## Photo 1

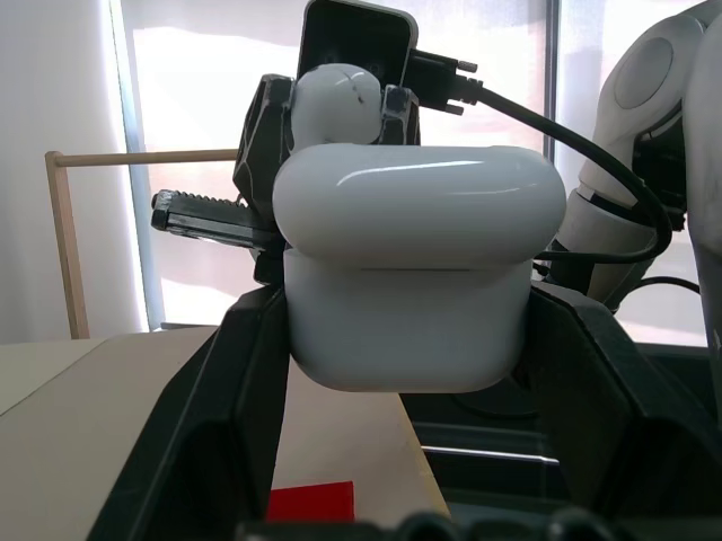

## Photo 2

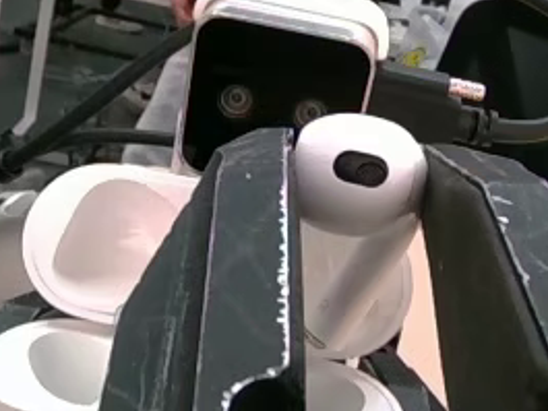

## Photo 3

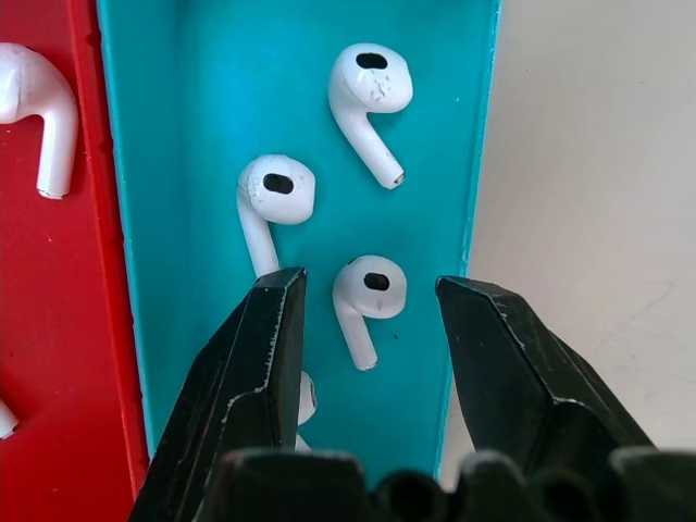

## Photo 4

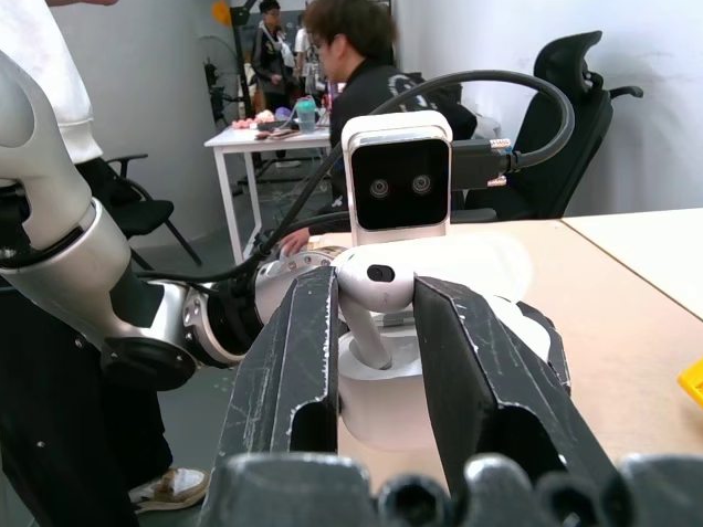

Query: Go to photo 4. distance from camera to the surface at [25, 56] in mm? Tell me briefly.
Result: Somewhere near 766 mm.
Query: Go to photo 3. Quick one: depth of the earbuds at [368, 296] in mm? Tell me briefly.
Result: 103 mm.
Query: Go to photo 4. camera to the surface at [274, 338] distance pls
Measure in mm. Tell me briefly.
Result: Around 68 mm.
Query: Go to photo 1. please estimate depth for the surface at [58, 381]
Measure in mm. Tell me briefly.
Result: Approximately 515 mm.
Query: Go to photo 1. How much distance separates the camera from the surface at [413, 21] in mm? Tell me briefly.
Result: Around 169 mm.
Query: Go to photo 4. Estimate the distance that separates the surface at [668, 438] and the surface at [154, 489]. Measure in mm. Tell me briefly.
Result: Straight line: 1053 mm.
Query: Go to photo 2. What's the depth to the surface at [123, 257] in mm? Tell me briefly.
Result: Around 126 mm.
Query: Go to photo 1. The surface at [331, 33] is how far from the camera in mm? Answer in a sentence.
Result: The camera is 168 mm from the surface at [331, 33].
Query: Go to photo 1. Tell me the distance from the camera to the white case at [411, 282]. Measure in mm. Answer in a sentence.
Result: The camera is 83 mm from the white case at [411, 282].
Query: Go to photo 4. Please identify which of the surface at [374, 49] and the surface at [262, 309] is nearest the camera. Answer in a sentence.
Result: The closer one is the surface at [262, 309].
